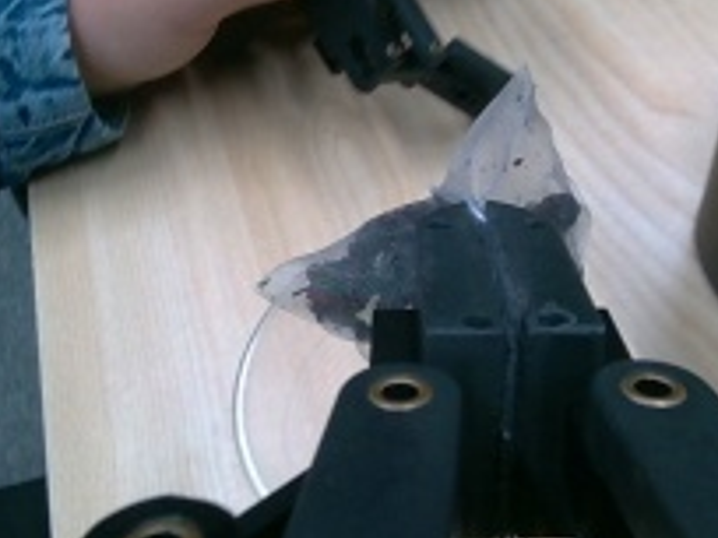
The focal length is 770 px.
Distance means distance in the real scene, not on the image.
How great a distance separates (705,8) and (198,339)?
0.818 feet

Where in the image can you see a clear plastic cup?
(251, 399)

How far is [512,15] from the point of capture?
0.333 m

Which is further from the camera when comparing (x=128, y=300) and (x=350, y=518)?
(x=128, y=300)

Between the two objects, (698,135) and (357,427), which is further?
(698,135)

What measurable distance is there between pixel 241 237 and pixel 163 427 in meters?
0.075

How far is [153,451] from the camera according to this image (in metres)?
0.254

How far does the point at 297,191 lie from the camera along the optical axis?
0.989ft

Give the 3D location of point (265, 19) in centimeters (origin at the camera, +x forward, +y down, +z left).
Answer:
(36.4, -12.0, 4.4)

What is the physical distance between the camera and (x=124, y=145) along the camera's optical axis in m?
0.334

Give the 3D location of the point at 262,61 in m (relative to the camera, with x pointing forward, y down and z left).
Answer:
(0.347, -0.095, 0.044)

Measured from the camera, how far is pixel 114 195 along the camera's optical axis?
319mm

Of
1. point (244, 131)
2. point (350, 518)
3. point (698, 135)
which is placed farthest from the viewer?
point (244, 131)

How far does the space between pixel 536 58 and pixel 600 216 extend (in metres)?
0.086

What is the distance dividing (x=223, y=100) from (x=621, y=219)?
0.179m

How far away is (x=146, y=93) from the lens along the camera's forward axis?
350mm

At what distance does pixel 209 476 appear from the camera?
0.246 metres

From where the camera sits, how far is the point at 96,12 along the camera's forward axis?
0.935 ft
